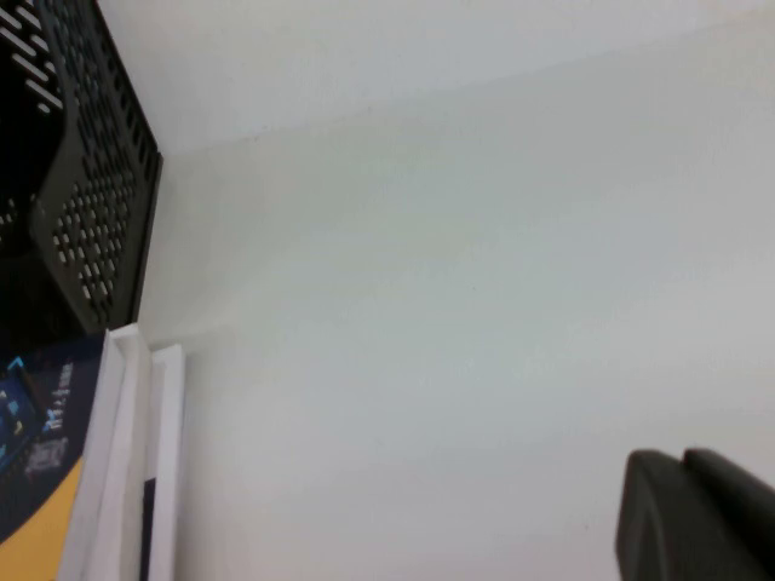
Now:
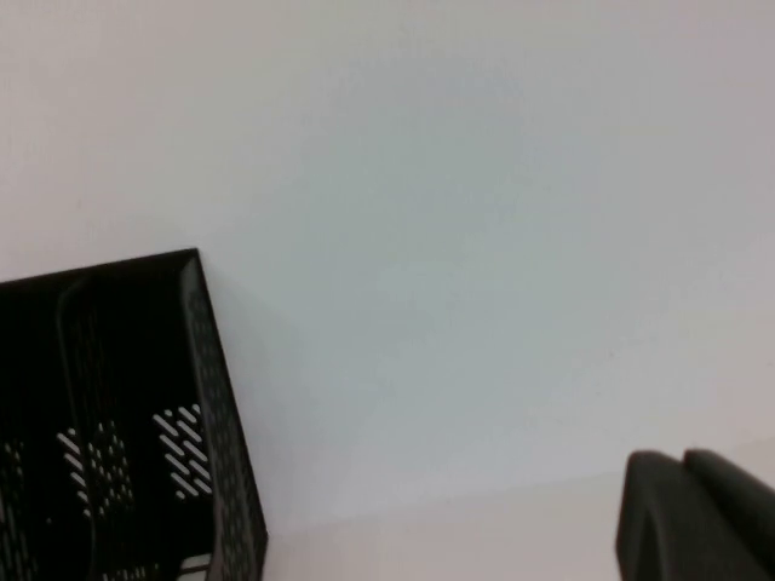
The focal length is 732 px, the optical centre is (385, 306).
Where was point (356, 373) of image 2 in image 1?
out of view
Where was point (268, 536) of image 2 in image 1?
[160, 157]
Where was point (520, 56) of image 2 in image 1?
out of view
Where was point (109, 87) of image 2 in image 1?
out of view
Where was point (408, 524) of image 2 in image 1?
[321, 132]
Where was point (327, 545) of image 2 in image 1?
[228, 158]
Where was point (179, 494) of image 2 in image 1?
[43, 107]
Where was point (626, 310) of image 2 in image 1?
out of view
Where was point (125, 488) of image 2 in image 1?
out of view
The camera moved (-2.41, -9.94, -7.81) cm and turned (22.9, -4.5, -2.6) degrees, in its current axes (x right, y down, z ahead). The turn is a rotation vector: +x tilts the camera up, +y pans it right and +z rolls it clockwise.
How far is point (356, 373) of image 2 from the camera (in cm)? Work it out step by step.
Match in image 1: out of view, so can't triangulate
Depth ≈ 64.3 cm
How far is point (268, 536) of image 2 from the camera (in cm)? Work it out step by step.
Match in image 1: (160, 157)
Lens distortion: small
With the camera's turn undone = (160, 157) rotated by (-22.9, 4.5, 2.6) degrees = (223, 445)
Disparity in y = 445 − 536 = -91 px
Pixels from centre = 445 − 306 = 139 px
Depth = (focal length × move down − pixels from centre × move ahead) ÷ disparity = (732 × (-9.94) − 139 × (-7.81)) ÷ (-91) = (-7276.08 − (-1085.59)) ÷ (-91) = -6190.49 ÷ (-91) = 68.0 cm
